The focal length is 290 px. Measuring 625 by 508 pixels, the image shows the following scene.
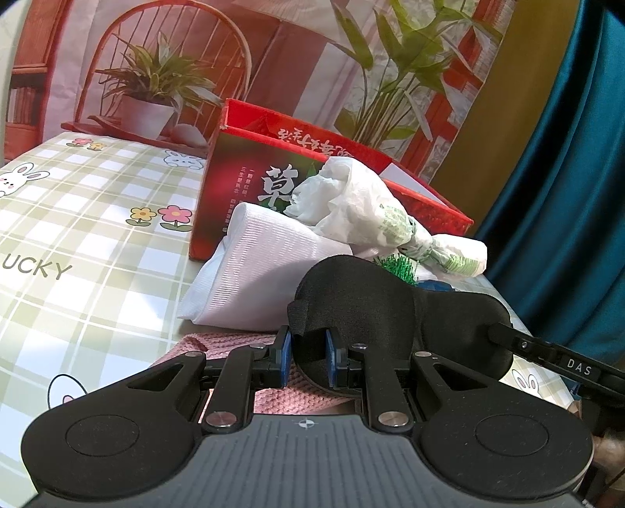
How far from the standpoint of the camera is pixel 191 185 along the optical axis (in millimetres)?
371

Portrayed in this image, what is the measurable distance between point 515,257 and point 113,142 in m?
0.962

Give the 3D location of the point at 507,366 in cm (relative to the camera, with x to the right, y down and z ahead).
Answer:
(15.5, 8.3, 17.2)

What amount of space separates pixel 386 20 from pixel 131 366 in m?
0.696

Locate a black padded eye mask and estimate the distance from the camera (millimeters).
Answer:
(394, 313), 150 millimeters

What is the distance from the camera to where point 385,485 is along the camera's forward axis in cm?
3.8

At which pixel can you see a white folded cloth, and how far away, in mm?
(265, 270), 167 mm

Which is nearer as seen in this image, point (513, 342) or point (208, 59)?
point (513, 342)

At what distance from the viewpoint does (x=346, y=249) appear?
7.44 inches

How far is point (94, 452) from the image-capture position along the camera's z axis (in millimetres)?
37

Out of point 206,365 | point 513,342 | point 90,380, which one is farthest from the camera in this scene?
point 513,342

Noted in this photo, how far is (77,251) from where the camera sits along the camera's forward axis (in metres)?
0.194

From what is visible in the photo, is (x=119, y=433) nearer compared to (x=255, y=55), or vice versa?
(x=119, y=433)

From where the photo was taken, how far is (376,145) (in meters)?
0.607

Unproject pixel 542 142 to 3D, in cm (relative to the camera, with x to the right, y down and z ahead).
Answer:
(67.9, -33.5, 57.2)

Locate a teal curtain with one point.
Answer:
(566, 176)

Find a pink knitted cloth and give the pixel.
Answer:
[230, 342]

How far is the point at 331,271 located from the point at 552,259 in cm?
65.2

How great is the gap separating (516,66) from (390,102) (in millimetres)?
438

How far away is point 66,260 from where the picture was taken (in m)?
0.181

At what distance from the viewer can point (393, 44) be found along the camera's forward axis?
0.471 metres

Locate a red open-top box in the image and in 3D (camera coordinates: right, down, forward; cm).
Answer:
(281,180), at (-2.0, -6.3, 22.5)
